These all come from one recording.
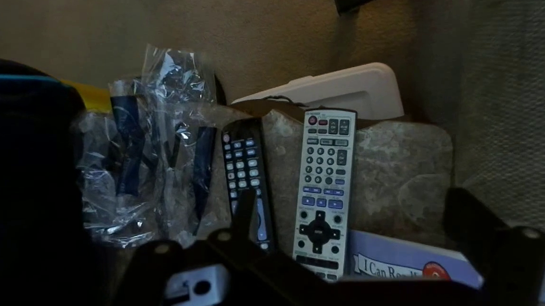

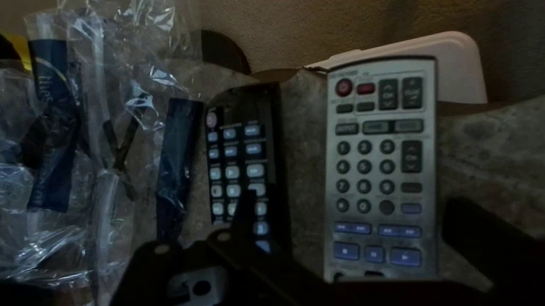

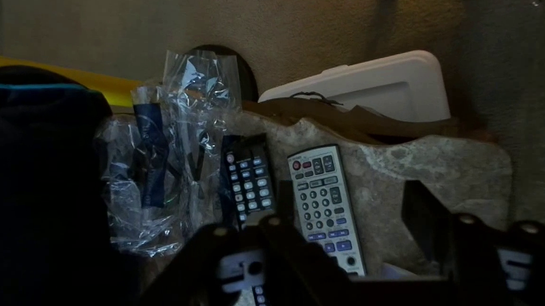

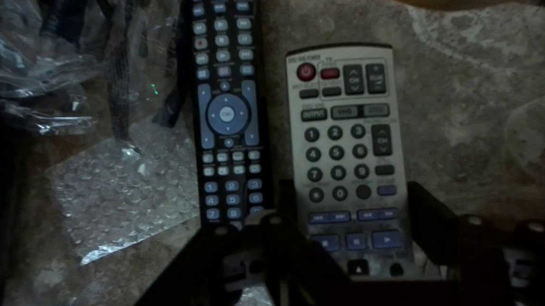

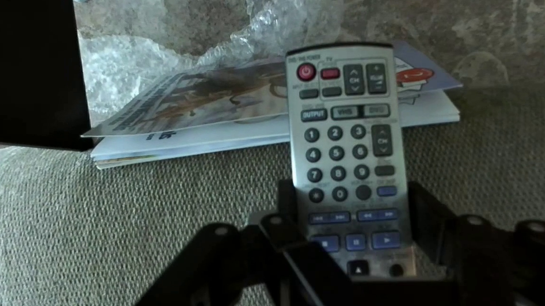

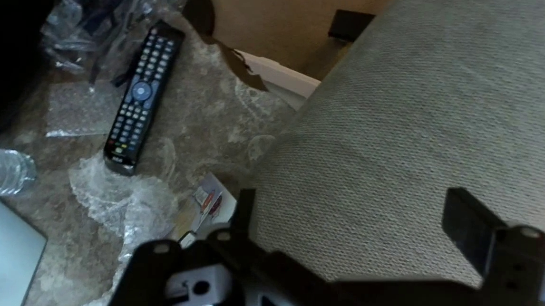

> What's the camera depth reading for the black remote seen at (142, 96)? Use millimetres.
473
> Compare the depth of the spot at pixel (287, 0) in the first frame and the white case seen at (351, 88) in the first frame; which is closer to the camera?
white case seen at (351, 88) in the first frame
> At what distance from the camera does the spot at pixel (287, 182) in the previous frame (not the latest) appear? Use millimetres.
159
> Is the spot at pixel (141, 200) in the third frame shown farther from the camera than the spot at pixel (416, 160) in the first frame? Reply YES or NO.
YES
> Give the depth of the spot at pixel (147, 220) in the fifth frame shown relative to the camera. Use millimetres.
222
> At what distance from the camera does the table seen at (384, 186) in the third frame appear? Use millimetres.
302
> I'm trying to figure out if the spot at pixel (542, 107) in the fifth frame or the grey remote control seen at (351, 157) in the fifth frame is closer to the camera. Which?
grey remote control seen at (351, 157) in the fifth frame
